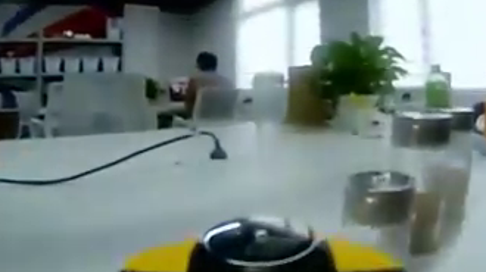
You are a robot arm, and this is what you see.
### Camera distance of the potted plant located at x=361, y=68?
104.6 centimetres from the camera.

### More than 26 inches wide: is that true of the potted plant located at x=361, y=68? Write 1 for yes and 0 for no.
0

